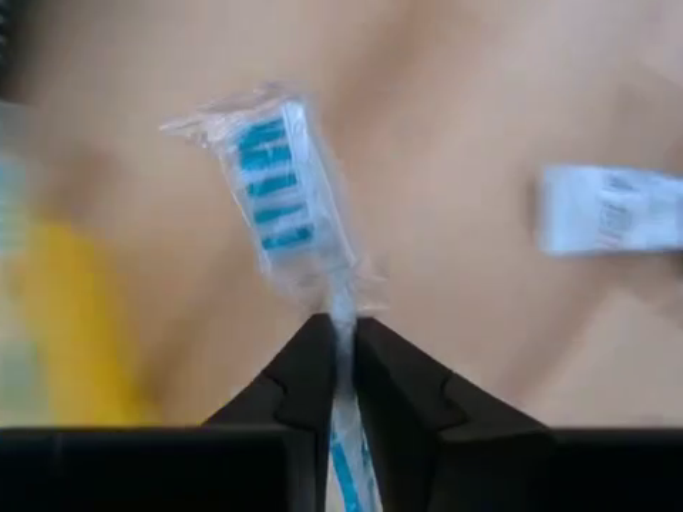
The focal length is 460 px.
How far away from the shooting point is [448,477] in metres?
0.05

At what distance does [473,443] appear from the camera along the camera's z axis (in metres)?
0.05

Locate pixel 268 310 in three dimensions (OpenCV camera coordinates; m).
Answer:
(-0.032, 0.024, 0.199)

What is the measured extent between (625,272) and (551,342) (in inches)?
1.60

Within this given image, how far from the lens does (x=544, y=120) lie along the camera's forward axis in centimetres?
19.6

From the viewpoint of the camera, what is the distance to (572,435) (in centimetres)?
3.7

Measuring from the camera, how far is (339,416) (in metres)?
0.10

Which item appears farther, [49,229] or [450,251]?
[450,251]

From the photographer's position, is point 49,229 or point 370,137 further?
point 370,137

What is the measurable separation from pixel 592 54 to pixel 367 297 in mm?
135

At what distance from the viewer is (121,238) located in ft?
0.66

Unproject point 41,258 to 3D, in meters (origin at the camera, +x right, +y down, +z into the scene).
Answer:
(-0.106, 0.001, 0.153)

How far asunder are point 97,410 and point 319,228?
118mm

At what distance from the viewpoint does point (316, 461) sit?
0.07 m

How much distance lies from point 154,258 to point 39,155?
0.240 ft

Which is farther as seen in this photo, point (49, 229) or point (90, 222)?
point (90, 222)

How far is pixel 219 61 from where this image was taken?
0.20 m
